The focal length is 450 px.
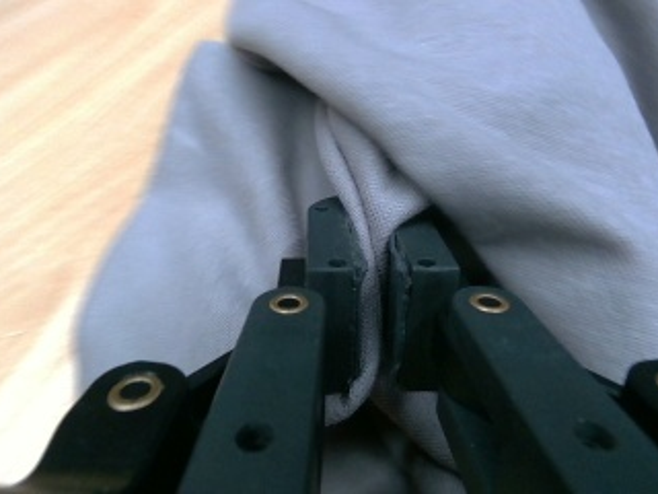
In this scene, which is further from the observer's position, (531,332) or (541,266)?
(541,266)

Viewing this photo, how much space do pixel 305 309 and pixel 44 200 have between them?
14.9 centimetres

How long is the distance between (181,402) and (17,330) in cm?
11.9

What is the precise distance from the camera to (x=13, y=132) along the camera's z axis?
0.194m

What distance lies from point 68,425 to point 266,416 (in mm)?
25

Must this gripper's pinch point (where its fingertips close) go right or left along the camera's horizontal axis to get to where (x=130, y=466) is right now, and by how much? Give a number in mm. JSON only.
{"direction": "left", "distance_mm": 33}

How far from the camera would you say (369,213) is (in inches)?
3.89

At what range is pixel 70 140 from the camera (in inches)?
7.51

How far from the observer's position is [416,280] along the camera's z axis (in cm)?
8.3

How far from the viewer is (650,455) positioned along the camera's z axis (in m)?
0.048

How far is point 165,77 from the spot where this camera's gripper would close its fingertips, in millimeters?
156

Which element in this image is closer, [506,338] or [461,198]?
[506,338]

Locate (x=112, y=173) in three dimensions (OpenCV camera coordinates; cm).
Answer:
(-8.8, -3.0, 18.0)

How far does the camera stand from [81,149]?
0.188 metres

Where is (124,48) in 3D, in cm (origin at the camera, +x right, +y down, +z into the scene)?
(-10.3, -10.0, 22.3)

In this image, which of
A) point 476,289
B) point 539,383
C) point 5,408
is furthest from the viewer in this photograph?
point 5,408

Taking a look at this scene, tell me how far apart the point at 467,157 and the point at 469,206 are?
0.034ft

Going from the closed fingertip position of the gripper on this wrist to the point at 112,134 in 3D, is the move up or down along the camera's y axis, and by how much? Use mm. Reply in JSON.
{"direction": "up", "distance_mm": 50}

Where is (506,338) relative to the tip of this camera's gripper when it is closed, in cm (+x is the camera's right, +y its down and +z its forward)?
(1.7, 1.2, -4.3)

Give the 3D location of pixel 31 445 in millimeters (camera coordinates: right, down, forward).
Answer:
(-86, 58, 129)

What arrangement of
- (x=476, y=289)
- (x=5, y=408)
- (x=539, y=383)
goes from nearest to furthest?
(x=539, y=383) → (x=476, y=289) → (x=5, y=408)

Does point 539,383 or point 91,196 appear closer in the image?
point 539,383

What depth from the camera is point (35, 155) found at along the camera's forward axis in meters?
0.187

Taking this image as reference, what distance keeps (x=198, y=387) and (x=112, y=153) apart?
15.0 cm

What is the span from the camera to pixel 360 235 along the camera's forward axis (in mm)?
99

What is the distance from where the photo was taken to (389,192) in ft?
0.323

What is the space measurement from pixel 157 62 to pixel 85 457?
0.208 meters
